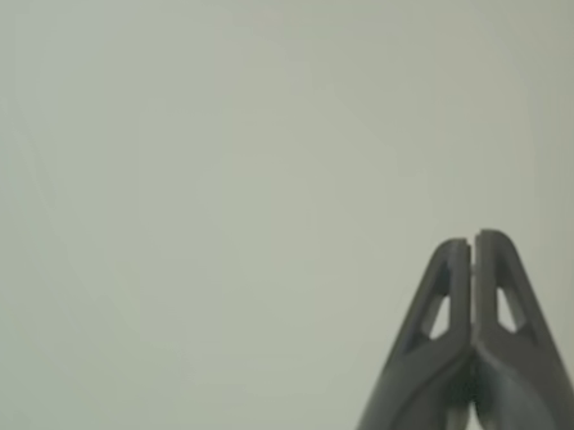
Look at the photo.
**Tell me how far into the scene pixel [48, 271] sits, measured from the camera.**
89.1 centimetres

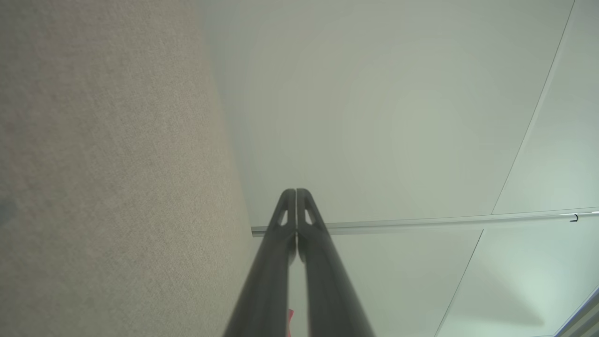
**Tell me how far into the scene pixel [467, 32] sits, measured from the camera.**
54.9 centimetres

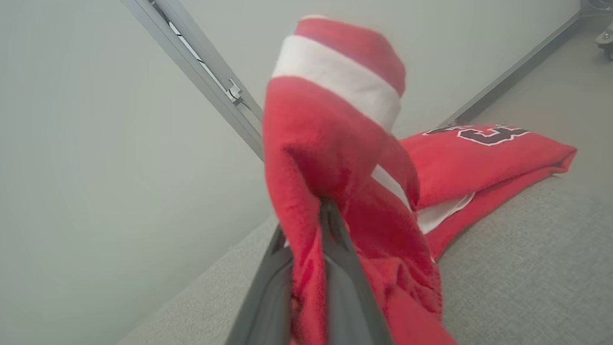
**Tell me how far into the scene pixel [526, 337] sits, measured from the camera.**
16.5 centimetres

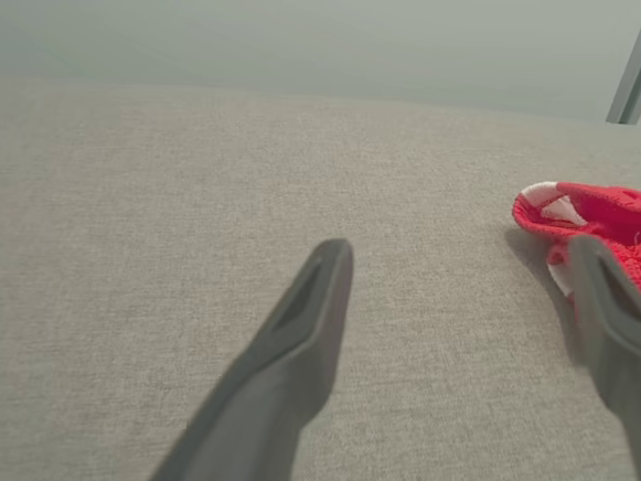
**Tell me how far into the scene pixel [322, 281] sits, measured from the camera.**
9.4 centimetres

